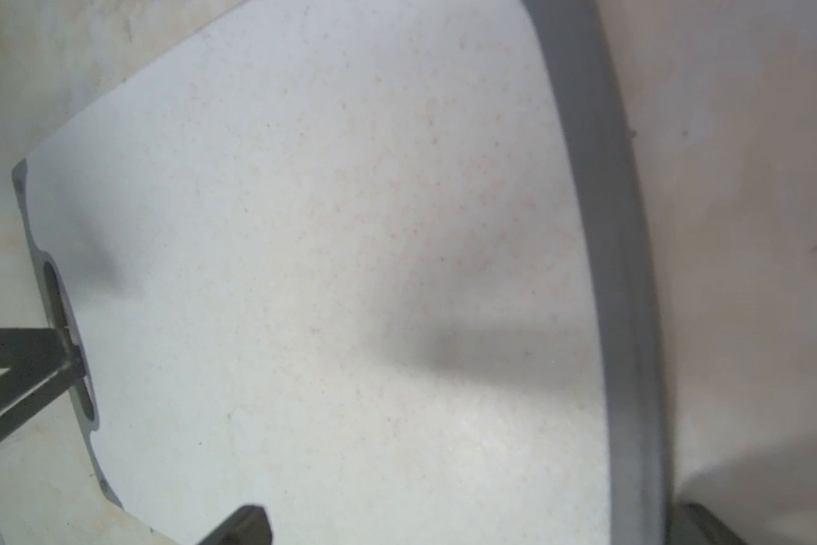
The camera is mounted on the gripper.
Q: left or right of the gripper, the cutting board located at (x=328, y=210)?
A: left
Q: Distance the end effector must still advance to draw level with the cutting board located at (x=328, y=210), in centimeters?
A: roughly 5 centimeters
